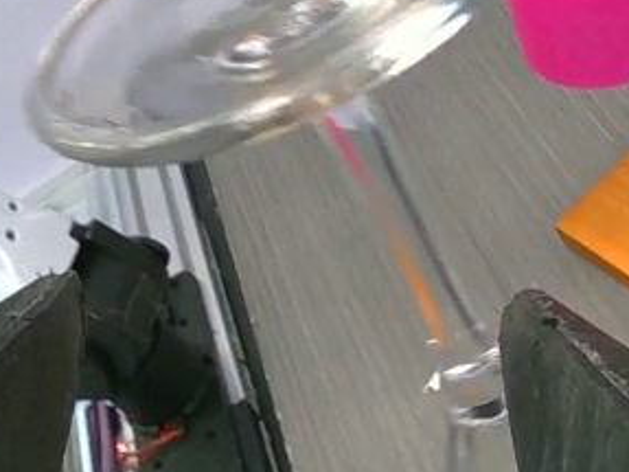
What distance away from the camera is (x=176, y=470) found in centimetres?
60.0

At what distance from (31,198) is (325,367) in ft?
1.31

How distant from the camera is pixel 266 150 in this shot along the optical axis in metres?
0.77

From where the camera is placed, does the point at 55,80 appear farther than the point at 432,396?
No

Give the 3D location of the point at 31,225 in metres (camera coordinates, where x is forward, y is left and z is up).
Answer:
(0.532, 0.159, 0.007)

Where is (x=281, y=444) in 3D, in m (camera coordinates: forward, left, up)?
(0.597, 0.021, -0.129)

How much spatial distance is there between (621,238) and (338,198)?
0.23m

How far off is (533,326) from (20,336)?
0.07 m

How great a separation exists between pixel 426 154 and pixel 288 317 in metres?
0.15

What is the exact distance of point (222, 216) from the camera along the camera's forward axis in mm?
746

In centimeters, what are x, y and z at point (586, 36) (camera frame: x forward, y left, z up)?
(39.4, -11.4, 8.4)

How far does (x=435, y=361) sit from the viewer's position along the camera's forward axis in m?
0.57

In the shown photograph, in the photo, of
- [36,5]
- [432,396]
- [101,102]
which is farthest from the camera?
[36,5]

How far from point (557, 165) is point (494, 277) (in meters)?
0.09

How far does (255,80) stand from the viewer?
0.348ft

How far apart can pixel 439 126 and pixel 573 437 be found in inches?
23.46

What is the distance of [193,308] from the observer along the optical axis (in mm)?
667

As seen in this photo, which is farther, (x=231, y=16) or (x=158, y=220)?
(x=158, y=220)

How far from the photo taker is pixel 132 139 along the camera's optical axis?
105 mm

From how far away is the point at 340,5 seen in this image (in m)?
0.11

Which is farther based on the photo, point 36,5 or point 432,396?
point 36,5

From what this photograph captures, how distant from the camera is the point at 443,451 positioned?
533 mm

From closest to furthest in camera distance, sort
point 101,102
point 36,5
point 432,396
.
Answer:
point 101,102, point 432,396, point 36,5
